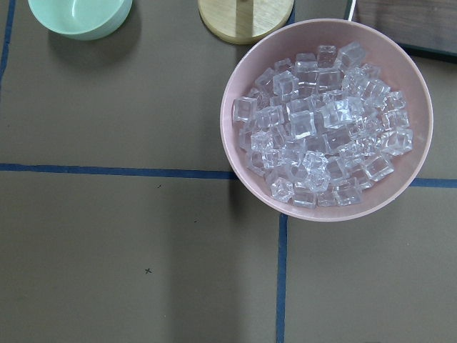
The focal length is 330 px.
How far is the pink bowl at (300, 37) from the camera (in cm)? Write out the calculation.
Physical size ≈ 20.5 cm
Edge pixels: (221, 120), (432, 120)
Apparent size = 432 − 221 = 211 px
Distance = focal length × physical size ÷ apparent size = 330 × 20.5 ÷ 211 = 32.1 cm
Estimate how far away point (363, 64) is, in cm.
35.5
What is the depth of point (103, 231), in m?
0.430
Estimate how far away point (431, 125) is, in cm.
31.5
